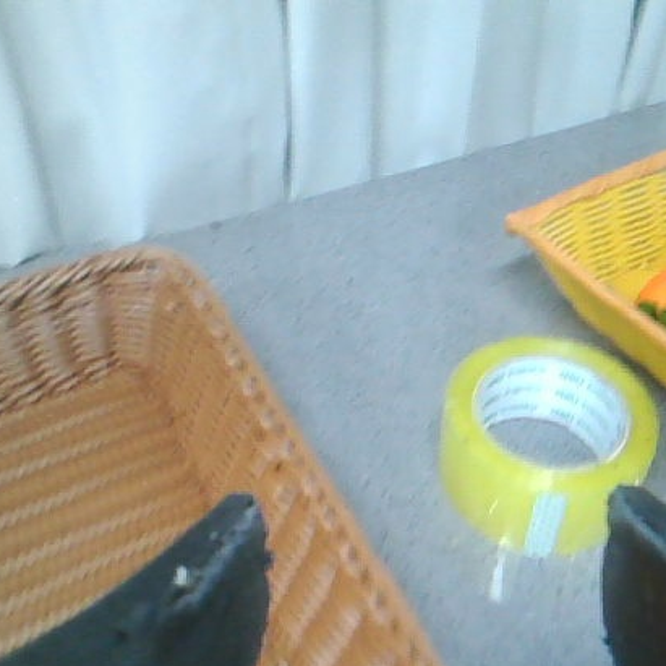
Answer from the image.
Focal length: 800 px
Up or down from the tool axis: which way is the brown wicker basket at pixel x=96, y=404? down
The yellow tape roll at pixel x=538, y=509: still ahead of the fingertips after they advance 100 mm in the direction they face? Yes.
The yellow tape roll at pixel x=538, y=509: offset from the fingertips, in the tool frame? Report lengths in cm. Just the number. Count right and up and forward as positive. (+5.4, -13.1, +23.5)
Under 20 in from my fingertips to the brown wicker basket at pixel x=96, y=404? Yes.
